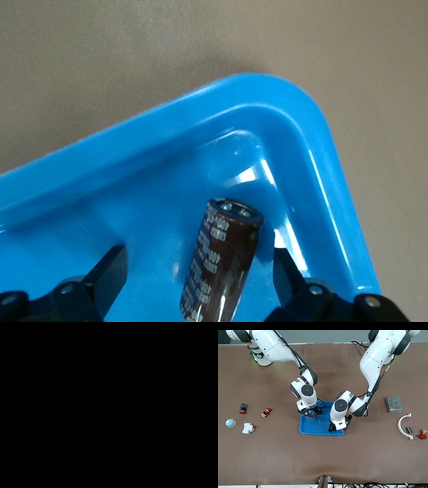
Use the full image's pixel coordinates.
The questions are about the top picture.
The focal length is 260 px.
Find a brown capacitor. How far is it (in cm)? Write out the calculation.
Pixel: (223, 262)
Opposite edges: (192, 255), (248, 272)
Size in pixels = sqrt((248 - 192)^2 + (272 - 255)^2) = 59 px
Physical size: about 2.9 cm
Depth = focal length * physical size / size in pixels = 260 * 2.9 / 59 = 12.8 cm
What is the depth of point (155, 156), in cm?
12.5
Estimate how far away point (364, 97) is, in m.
0.139
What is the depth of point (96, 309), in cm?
8.6
